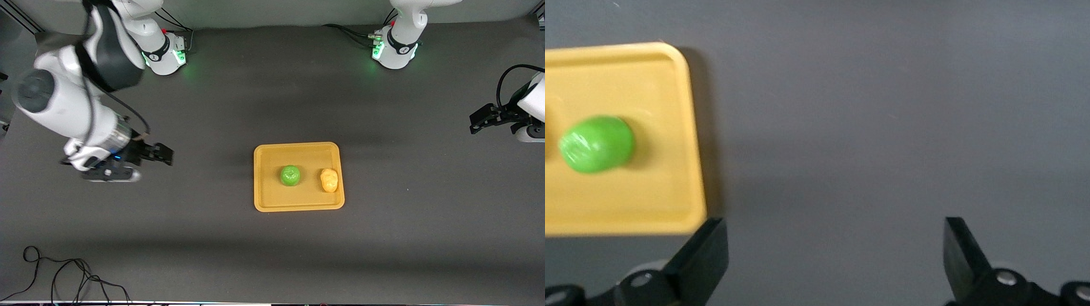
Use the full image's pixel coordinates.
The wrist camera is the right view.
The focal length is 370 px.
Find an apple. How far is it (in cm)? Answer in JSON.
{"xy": [596, 144], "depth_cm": 46.7}
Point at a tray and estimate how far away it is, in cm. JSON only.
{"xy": [688, 193], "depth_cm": 53.6}
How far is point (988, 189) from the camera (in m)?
0.499
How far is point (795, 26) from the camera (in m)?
0.490
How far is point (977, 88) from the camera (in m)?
0.481
